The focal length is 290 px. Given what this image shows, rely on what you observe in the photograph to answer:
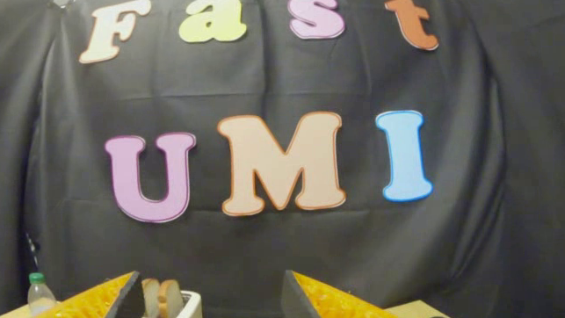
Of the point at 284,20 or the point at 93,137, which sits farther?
the point at 284,20

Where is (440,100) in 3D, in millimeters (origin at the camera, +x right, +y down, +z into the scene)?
(516, -208, 805)

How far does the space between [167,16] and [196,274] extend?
0.927m

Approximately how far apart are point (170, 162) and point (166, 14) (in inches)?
22.70

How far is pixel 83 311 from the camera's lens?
0.253 ft

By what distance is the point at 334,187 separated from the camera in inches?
29.54

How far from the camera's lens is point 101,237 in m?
0.683

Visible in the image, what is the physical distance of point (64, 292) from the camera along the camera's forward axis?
635 millimetres

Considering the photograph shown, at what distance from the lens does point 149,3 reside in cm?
79.4

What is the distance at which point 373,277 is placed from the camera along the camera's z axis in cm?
72.9

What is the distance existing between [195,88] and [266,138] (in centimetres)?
25.8

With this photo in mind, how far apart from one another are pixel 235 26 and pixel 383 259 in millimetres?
895

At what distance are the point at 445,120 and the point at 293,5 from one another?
633 mm

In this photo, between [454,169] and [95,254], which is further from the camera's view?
[454,169]

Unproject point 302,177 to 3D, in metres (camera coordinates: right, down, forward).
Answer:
(0.054, 0.053, 0.748)

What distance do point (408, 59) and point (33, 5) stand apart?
1441 mm

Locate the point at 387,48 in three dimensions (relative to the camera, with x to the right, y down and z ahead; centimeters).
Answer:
(35.3, -39.4, 81.6)

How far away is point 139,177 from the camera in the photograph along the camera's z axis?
71.5 cm

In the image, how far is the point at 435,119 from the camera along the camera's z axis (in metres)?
0.797

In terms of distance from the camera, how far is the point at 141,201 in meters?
0.705
